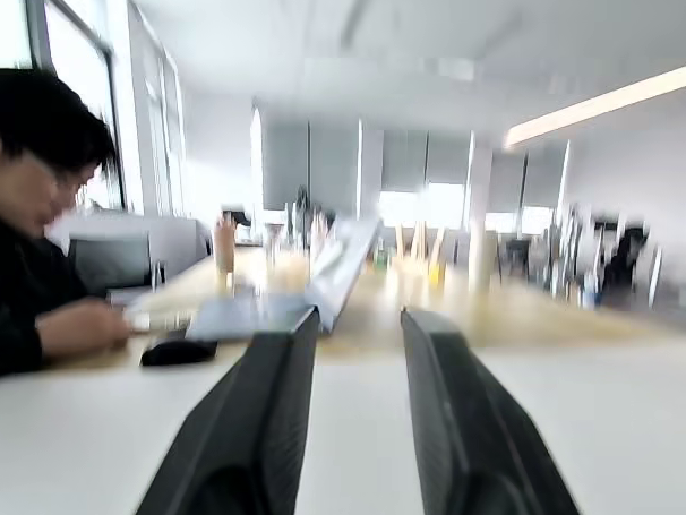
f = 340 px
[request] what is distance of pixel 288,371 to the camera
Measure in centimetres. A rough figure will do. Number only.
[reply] 7
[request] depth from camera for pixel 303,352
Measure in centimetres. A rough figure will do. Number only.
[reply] 8
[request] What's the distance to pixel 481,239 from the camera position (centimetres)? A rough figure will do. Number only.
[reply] 105
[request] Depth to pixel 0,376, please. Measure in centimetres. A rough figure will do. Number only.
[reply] 37
